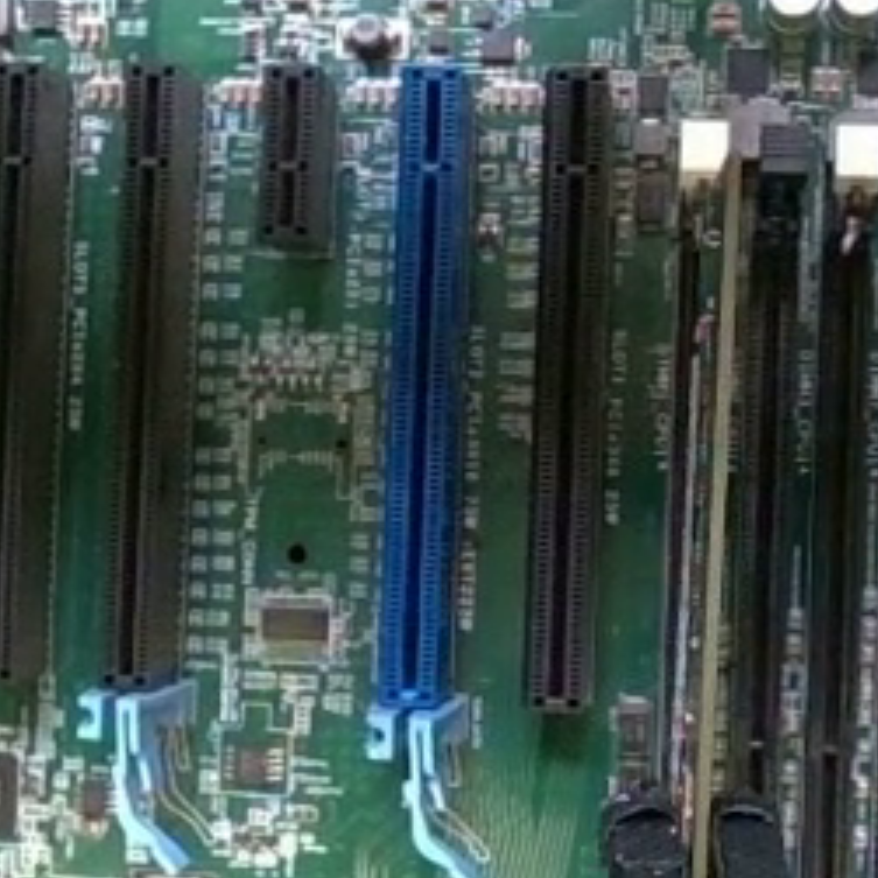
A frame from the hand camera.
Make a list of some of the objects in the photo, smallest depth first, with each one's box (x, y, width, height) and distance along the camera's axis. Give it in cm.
- blue expansion slot: [80, 679, 119, 196], 19.2 cm
- black expansion slot: [731, 126, 88, 672], 19.5 cm
- black expansion slot: [255, 63, 84, 192], 19.5 cm
- black RAM slot: [521, 66, 91, 648], 19.6 cm
- black expansion slot: [105, 66, 98, 620], 19.6 cm

